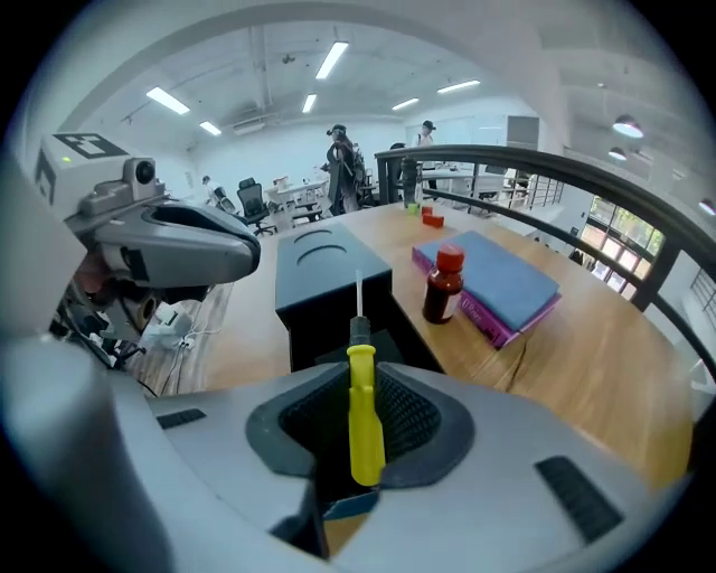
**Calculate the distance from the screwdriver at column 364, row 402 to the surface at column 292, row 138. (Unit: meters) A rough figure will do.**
5.90 m

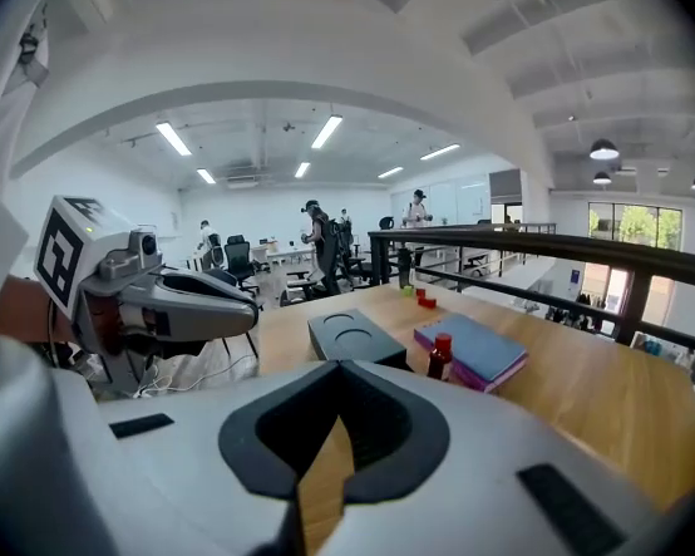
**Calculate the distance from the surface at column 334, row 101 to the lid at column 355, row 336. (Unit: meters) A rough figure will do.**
1.77 m

